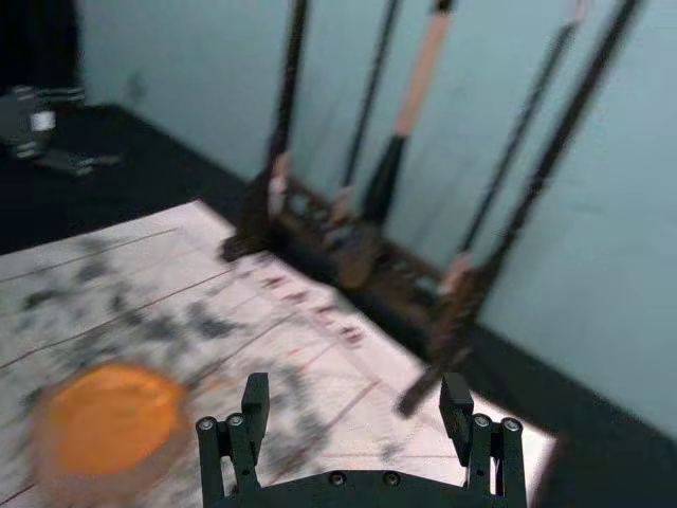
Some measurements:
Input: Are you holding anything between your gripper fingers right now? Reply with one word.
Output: No
Input: Camera-to-dish at pixel (111, 427) range? Answer in a sentence.
Output: That's 27.1 cm.
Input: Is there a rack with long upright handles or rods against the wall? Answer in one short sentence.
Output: Yes, a dark rack holding several long rods stands by the wall.
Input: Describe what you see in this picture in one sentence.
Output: A black two-fingered gripper is above a white cloth or sheet with dark smudges and lines, with a round orange object on it and a dark rack of long rods standing near a pale blue wall.
